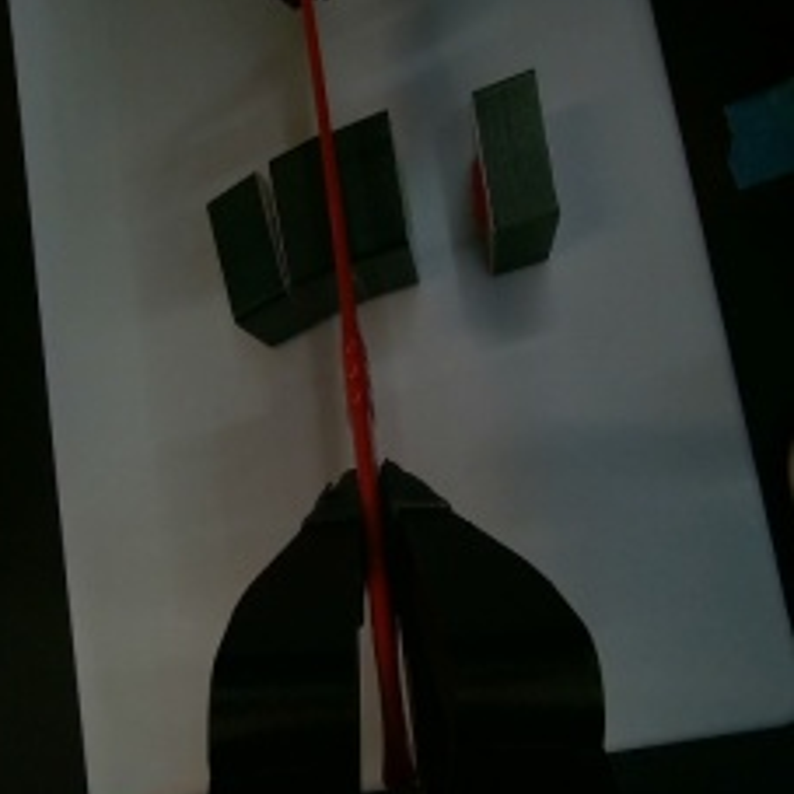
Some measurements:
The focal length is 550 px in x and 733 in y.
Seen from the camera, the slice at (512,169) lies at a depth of 17.1 centimetres.
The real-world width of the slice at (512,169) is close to 2.0 centimetres.
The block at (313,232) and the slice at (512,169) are 6.5 centimetres apart.
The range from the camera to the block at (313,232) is 18.0 centimetres.
